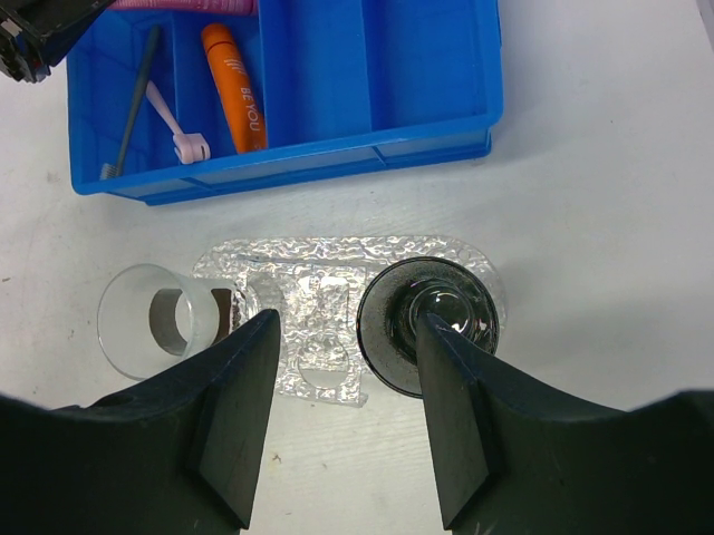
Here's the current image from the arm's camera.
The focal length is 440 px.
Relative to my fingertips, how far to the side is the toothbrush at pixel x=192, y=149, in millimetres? left: 117 millimetres
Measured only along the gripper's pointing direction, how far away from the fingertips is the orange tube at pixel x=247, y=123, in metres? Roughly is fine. 0.26 metres
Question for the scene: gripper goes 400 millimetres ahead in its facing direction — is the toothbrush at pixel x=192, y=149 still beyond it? nope
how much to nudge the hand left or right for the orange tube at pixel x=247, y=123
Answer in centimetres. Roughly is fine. left: 9 centimetres
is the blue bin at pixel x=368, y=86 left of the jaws nope
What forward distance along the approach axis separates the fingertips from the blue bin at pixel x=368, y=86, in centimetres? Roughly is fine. 24 centimetres
